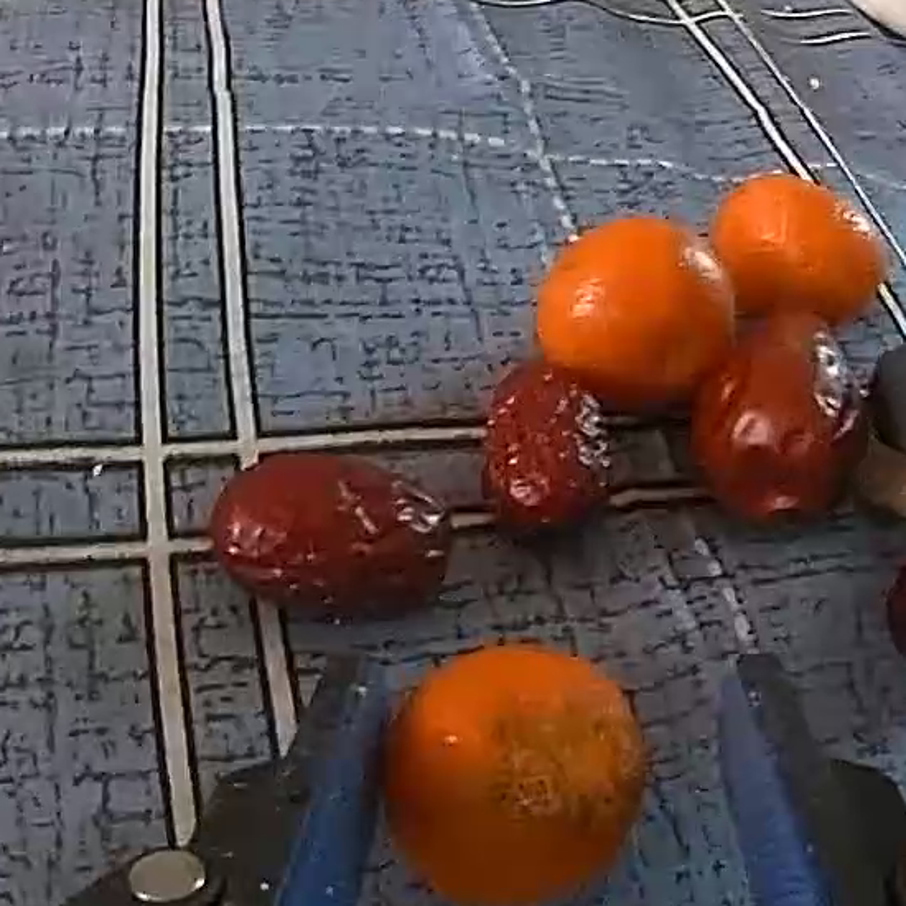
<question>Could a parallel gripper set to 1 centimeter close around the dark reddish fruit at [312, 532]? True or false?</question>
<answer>false</answer>
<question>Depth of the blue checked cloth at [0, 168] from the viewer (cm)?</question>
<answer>16.4</answer>
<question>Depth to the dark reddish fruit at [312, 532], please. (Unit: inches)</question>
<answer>5.0</answer>
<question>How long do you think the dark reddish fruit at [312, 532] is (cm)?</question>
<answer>3.2</answer>
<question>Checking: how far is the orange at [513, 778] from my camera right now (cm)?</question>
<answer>10.5</answer>
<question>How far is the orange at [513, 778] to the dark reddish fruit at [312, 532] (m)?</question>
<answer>0.043</answer>
